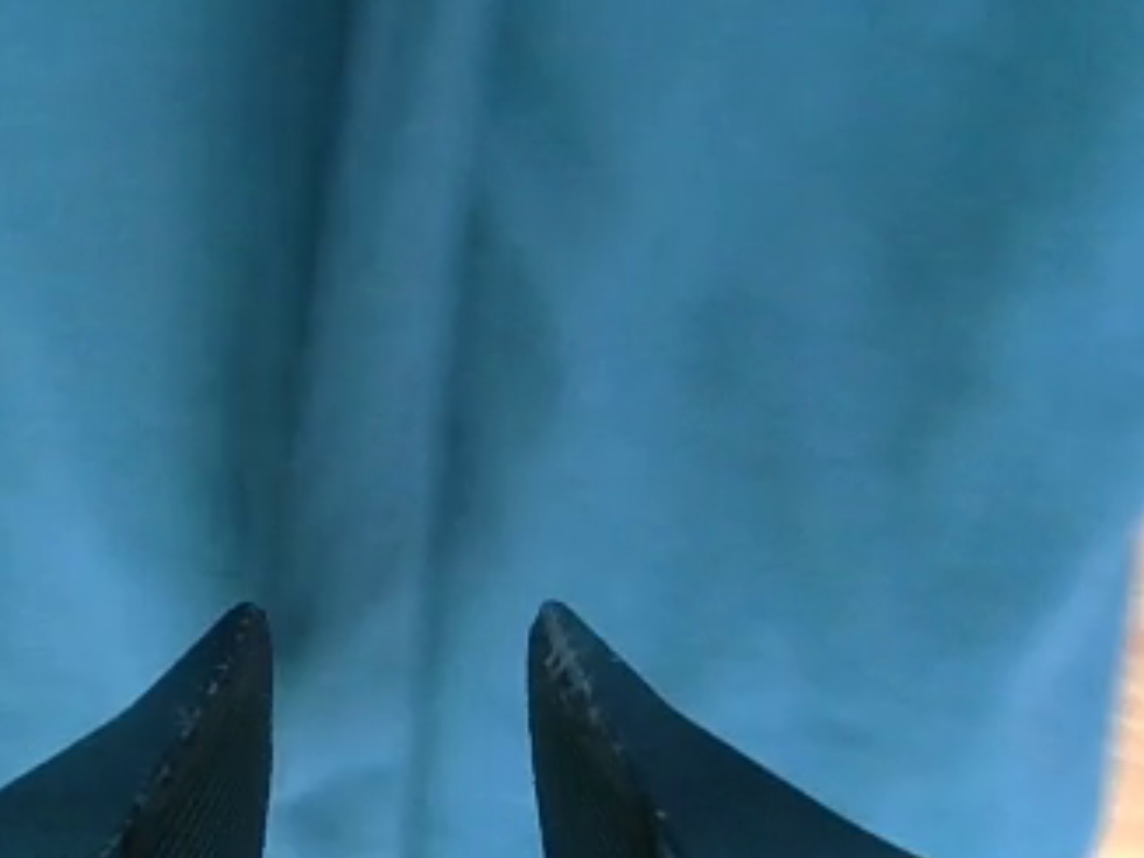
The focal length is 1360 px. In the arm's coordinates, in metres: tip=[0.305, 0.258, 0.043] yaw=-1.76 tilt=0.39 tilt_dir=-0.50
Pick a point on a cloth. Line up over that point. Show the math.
Cloth: at (57, 145)
Going straight down, the gripper lands at: (387, 575)
Error right in the image ≈ -0.032 m
Error up in the image ≈ 0.052 m
Image right, in the arm's axes = (cos(yaw), sin(yaw)) = (cos(-1.76), sin(-1.76)) = (-0.188, -0.982)
Image up, in the arm's axes = (-sin(yaw), cos(yaw)) = (0.982, -0.188)
Move = error right × image right + error up × image up = -0.032 × (-0.188, -0.982) + 0.052 × (0.982, -0.188) = (0.057, 0.022) m
New position = tip + move = (0.305, 0.258) + (0.057, 0.022) = (0.362, 0.280) m
Length of the move = √(0.057² + 0.022²) = 0.061 m
Lined up to begin with (within 0.02 m)? 0.061 ≥ 0.02, so no
